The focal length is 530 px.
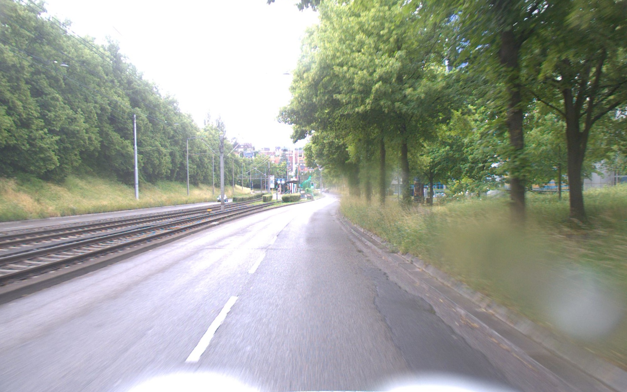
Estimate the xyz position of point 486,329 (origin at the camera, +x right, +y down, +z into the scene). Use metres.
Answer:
(2.01, 1.48, 6.19)

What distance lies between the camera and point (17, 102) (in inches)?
1654

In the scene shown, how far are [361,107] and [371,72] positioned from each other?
1.12m

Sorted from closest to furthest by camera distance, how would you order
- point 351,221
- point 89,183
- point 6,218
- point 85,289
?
point 85,289 < point 351,221 < point 6,218 < point 89,183

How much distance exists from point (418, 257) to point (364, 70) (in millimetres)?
7306

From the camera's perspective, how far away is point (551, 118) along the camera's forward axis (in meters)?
28.9

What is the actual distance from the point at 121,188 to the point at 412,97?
5638 centimetres

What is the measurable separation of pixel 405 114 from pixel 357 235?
6262 millimetres

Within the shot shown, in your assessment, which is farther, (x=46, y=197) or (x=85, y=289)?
(x=46, y=197)

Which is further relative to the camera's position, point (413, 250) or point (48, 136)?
point (48, 136)

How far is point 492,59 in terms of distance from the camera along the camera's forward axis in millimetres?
9814

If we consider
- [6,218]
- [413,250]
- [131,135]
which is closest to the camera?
[413,250]

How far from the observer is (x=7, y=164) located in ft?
137

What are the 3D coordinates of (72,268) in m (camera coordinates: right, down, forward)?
(-5.19, 1.50, 11.59)

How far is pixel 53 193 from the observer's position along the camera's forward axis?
45.2 m

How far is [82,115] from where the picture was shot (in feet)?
164

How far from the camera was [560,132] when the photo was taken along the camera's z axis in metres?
23.5

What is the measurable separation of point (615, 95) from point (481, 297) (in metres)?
14.4

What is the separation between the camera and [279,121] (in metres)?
19.0

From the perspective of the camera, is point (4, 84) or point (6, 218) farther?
point (4, 84)

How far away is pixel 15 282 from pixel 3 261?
14.8 ft

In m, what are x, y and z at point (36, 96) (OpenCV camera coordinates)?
(-24.37, -8.34, 47.33)

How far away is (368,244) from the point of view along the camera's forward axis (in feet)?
57.4
